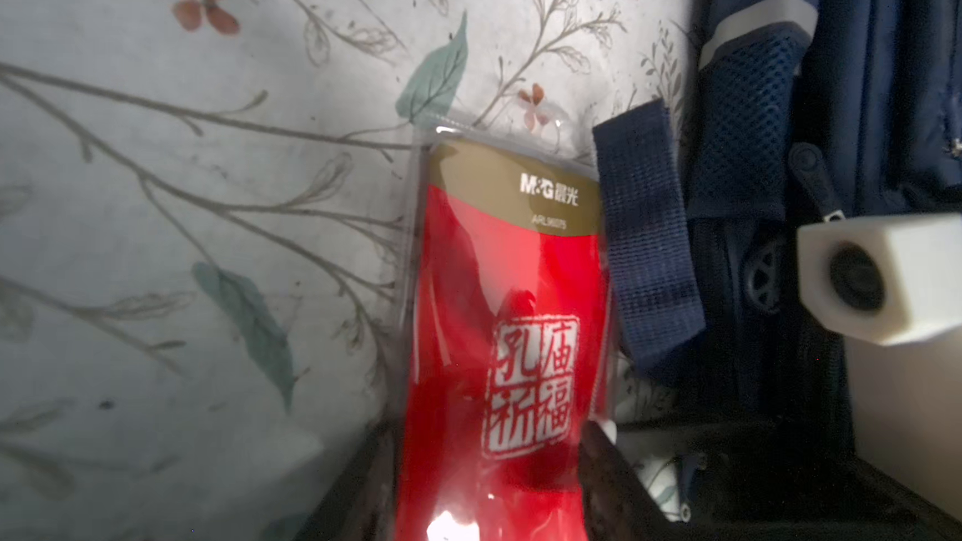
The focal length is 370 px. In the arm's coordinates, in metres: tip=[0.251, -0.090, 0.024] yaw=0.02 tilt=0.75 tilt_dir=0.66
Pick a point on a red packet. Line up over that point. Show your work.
Red packet: at (510, 312)
Spot straight below the gripper: (474, 440)
Offset right in the picture: about 0.012 m
Offset up in the picture: about 0.030 m
Picture right, in the arm's axes = (cos(yaw), sin(yaw)) = (cos(0.02), sin(0.02)) = (1.000, 0.020)
Picture up, in the arm's axes = (-sin(yaw), cos(yaw)) = (-0.020, 1.000)
Move = offset right * picture right + offset up * picture up = 0.012 * (1.000, 0.020) + 0.030 * (-0.020, 1.000) = (0.011, 0.030) m
Goal = tip + move = (0.251, -0.090) + (0.011, 0.030) = (0.262, -0.060) m
Distance to move = sqrt(0.011^2 + 0.030^2) = 0.032 m
Lined up already (within 0.02 m)? 0.032 >= 0.02, so no
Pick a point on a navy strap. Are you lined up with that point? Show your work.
Navy strap: at (659, 305)
Spot straight below the gripper: (474, 440)
Offset right in the picture: about 0.059 m
Offset up in the picture: about 0.028 m
Picture right, in the arm's axes = (cos(yaw), sin(yaw)) = (cos(0.02), sin(0.02)) = (1.000, 0.020)
Picture up, in the arm's axes = (-sin(yaw), cos(yaw)) = (-0.020, 1.000)
Move = offset right * picture right + offset up * picture up = 0.059 * (1.000, 0.020) + 0.028 * (-0.020, 1.000) = (0.058, 0.029) m
Goal = tip + move = (0.251, -0.090) + (0.058, 0.029) = (0.309, -0.061) m
Distance to move = sqrt(0.058^2 + 0.029^2) = 0.065 m
Lined up (within 0.02 m)? 0.065 >= 0.02, so no
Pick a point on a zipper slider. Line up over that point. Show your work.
Zipper slider: at (807, 164)
Spot straight below the gripper: (474, 440)
Offset right in the picture: about 0.144 m
Offset up in the picture: about 0.073 m
Picture right, in the arm's axes = (cos(yaw), sin(yaw)) = (cos(0.02), sin(0.02)) = (1.000, 0.020)
Picture up, in the arm's axes = (-sin(yaw), cos(yaw)) = (-0.020, 1.000)
Move = offset right * picture right + offset up * picture up = 0.144 * (1.000, 0.020) + 0.073 * (-0.020, 1.000) = (0.143, 0.076) m
Goal = tip + move = (0.251, -0.090) + (0.143, 0.076) = (0.394, -0.014) m
Distance to move = sqrt(0.143^2 + 0.076^2) = 0.162 m
Lined up already (within 0.02 m)? 0.162 >= 0.02, so no
